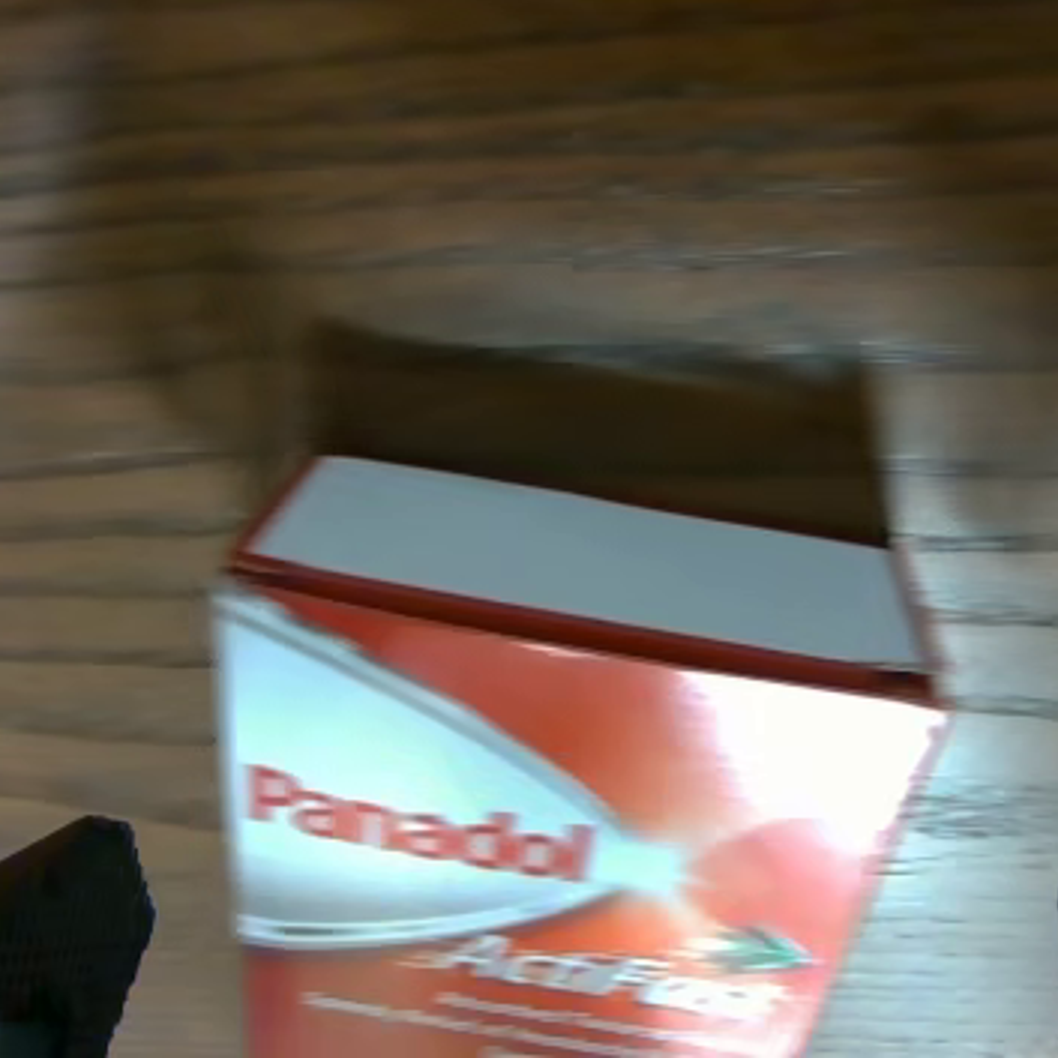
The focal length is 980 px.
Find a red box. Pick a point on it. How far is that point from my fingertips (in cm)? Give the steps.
Where the fingertips would meet: pixel (570, 865), depth ~ 9.5 cm
Red box: pixel (582, 717), depth ~ 9.5 cm
Ahead = object depth - fingertip depth = 9.5 - 9.5 = 0.0 cm
Right of the fingertips ~ 0.1 cm
Down from the fingertips ~ -1.5 cm
Distance = sqrt(ahead**2 + right**2 + down**2) = sqrt(0.0**2 + 0.1**2 + (-1.5)**2) = 1.5 cm
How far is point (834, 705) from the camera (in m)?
0.092
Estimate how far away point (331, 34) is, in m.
0.094
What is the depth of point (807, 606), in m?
0.100
